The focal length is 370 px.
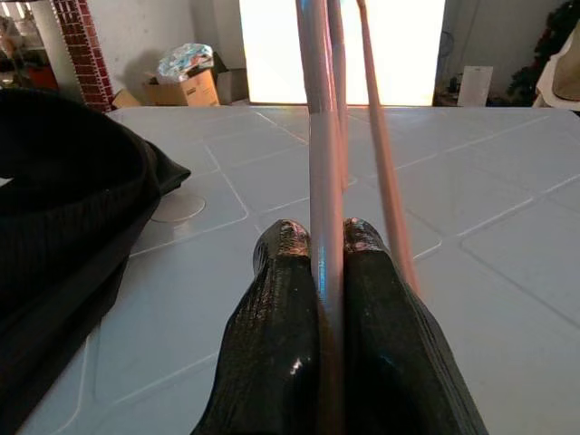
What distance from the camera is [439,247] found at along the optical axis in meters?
0.28

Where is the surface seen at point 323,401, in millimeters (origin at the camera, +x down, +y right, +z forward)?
(33, 6, 64)

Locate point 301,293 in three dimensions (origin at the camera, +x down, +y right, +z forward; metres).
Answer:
(0.014, 0.002, 0.065)

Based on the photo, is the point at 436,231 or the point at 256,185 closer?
the point at 436,231

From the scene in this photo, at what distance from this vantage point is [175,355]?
0.20 m

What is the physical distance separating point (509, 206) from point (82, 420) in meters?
0.34

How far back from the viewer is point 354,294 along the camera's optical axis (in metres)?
0.07

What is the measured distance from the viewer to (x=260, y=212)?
1.100 ft

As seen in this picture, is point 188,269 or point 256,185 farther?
point 256,185

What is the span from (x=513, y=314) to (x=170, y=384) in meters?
0.20

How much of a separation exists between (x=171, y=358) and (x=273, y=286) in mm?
161

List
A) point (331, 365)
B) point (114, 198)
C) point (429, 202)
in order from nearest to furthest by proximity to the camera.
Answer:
1. point (331, 365)
2. point (114, 198)
3. point (429, 202)

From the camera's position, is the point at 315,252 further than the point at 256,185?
No

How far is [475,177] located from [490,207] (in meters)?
0.07

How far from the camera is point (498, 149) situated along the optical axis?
1.418ft

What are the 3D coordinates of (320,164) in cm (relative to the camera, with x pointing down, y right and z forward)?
(-1.0, 0.7, 7.8)

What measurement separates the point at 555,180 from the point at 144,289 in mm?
379

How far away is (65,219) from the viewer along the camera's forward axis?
0.21 metres

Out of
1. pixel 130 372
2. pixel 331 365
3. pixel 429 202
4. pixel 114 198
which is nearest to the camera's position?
pixel 331 365

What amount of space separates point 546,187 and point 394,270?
354mm

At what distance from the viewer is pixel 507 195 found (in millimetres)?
336

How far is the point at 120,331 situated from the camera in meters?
0.22

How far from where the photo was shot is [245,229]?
0.31 meters
